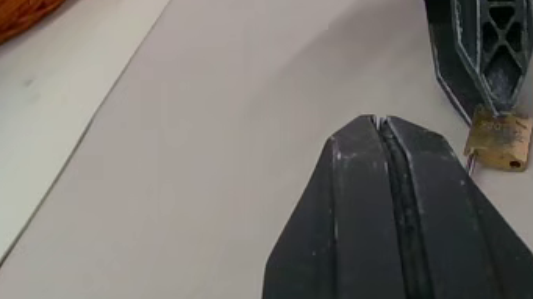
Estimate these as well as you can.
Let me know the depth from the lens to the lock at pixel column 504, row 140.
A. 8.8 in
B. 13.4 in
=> A
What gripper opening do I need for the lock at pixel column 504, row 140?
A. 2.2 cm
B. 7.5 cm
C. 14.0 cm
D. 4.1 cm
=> A
